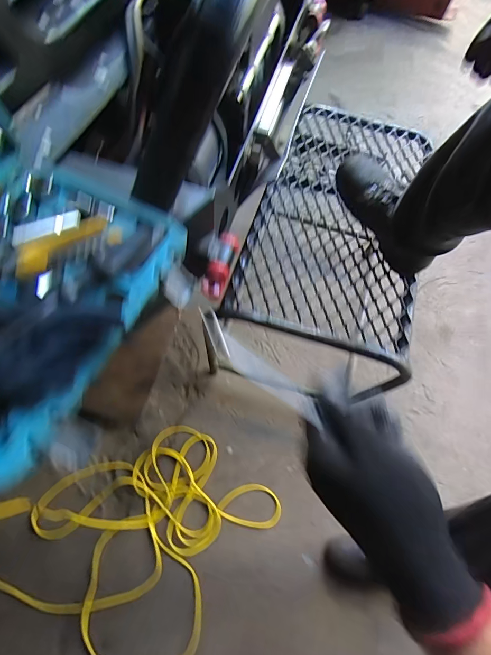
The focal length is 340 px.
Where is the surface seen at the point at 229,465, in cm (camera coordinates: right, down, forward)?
(-4.9, 40.9, 99.5)

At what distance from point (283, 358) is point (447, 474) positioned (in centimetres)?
61.6

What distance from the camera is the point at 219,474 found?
0.983 m

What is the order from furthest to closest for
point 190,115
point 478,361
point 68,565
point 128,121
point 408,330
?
point 478,361, point 68,565, point 408,330, point 128,121, point 190,115

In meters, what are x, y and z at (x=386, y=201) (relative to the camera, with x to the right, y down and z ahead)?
(0.276, -0.247, 0.656)

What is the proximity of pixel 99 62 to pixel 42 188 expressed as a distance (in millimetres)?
237

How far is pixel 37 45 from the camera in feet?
1.185

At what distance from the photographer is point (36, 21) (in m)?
0.380

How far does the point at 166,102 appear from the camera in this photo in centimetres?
33.2

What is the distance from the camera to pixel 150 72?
495mm

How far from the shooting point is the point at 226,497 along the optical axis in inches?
37.86

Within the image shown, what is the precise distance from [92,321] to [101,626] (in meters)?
0.938

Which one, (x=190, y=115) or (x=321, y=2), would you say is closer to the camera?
(x=190, y=115)

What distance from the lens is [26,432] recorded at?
0.853 feet

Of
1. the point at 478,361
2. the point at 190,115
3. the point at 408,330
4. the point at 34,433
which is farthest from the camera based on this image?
the point at 478,361

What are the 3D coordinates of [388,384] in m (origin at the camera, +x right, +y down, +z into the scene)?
(0.324, 0.129, 0.757)

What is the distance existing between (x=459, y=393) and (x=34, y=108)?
52.93 inches

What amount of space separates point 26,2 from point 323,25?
26.81 inches

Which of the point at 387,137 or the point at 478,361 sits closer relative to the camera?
the point at 387,137

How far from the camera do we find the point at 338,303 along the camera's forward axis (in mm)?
681

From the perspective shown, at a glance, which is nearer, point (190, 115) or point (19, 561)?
point (190, 115)

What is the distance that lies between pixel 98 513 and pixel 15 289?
0.829 m

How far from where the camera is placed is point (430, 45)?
1.961 meters
